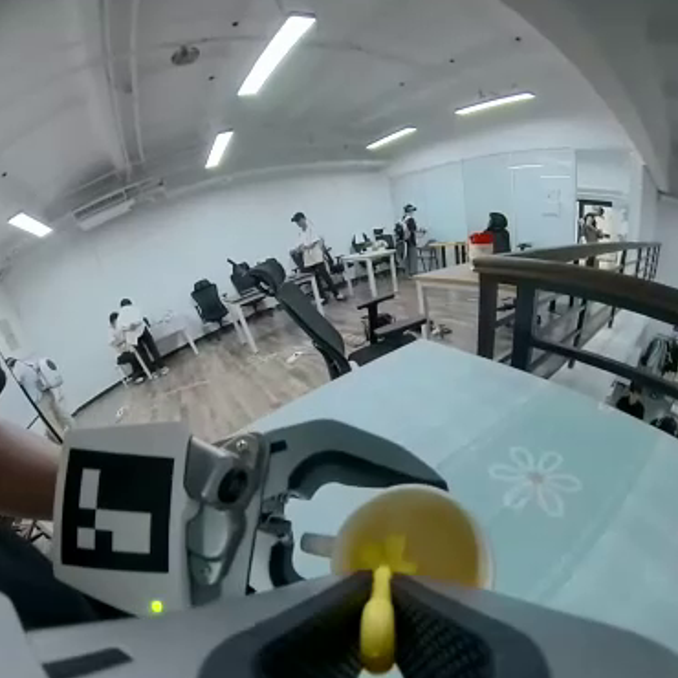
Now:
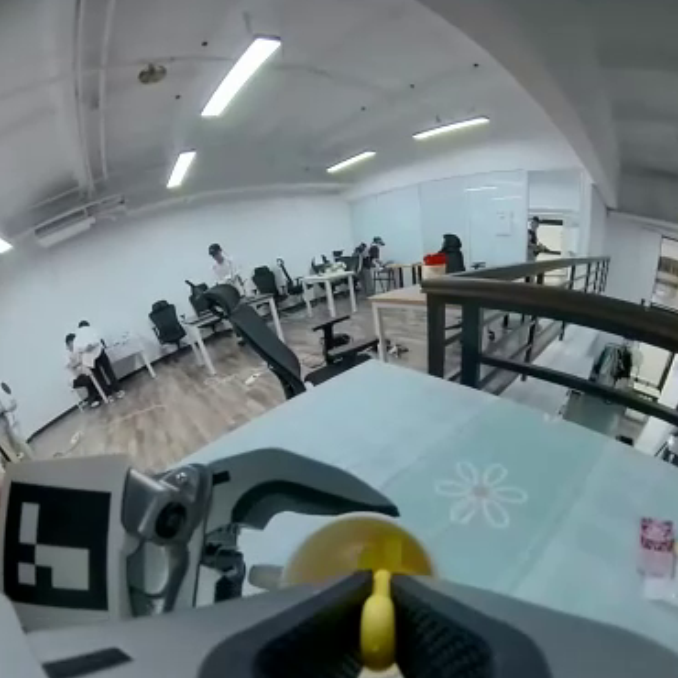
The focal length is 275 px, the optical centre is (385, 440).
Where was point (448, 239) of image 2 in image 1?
[494, 217]
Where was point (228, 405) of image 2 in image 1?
[270, 383]
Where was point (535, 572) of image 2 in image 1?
[587, 562]
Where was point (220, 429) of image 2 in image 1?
[264, 407]
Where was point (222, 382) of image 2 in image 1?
[264, 360]
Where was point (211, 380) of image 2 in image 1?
[253, 358]
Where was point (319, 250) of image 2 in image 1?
[360, 228]
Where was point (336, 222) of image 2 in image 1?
[377, 200]
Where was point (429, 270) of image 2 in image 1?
[476, 249]
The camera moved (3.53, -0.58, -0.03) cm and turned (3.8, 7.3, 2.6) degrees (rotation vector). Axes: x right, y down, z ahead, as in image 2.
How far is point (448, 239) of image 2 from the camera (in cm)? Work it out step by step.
Match in image 1: (494, 217)
Lens distortion: too large to triangulate
Estimated depth ~ 256.6 cm
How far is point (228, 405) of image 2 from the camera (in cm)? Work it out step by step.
Match in image 1: (270, 383)
Lens distortion: too large to triangulate
Estimated depth ~ 242.2 cm
